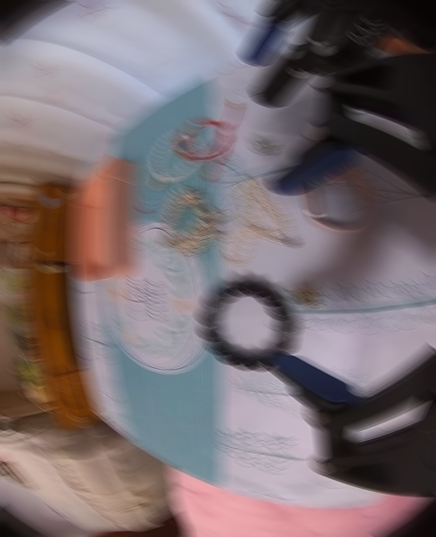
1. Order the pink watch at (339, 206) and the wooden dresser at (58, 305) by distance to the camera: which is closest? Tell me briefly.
Should be the pink watch.
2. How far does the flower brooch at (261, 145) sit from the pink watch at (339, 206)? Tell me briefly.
Roughly 0.097 m in a straight line.
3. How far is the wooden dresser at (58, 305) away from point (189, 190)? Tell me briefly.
The distance is about 0.836 m.
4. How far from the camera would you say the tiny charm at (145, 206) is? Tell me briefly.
Roughly 0.265 m.
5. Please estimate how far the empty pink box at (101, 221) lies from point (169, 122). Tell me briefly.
Around 0.208 m.
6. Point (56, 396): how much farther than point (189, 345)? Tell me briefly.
Just about 0.392 m.
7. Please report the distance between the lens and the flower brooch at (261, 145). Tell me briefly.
Its depth is about 0.174 m.
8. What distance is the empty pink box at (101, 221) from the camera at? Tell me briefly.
The depth is 0.330 m.
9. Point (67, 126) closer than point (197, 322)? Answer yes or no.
no
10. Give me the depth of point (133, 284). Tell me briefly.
Estimated at 0.278 m.
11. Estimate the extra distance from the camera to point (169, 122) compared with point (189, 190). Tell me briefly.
Roughly 0.040 m farther from the camera.
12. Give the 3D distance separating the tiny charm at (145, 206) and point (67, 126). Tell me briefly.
0.485 m or so.
